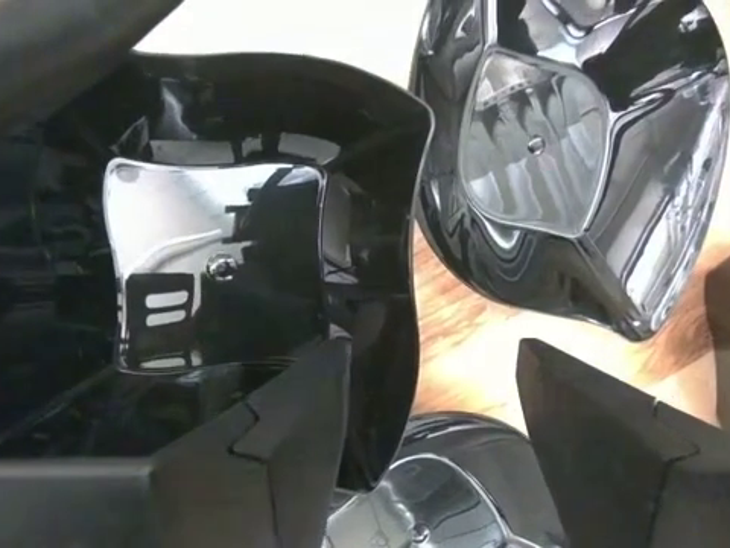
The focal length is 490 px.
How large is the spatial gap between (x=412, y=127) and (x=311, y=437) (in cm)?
6.8

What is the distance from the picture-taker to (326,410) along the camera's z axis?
0.273ft

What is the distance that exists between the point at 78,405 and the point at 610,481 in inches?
4.26

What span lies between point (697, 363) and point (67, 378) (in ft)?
0.582

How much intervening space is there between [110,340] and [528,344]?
9.7cm

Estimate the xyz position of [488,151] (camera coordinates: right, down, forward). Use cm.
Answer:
(3.4, -3.3, 13.2)

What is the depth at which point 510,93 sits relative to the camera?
0.429 ft

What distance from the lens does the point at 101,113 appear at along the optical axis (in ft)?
0.363

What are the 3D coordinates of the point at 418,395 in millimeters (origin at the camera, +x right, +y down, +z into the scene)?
(16, 35, 142)

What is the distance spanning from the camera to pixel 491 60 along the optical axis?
12.8cm

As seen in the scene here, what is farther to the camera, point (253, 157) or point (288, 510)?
point (253, 157)

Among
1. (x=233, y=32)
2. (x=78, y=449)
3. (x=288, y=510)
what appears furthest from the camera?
(x=233, y=32)

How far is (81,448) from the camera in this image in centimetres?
10.9

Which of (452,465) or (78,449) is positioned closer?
(78,449)

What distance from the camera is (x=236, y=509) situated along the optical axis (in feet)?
0.160

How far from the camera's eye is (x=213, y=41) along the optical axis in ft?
0.430

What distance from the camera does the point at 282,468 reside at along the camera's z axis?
0.203 ft

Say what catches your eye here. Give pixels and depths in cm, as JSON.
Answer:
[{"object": "squarish plate", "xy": [206, 274], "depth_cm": 12.4}]
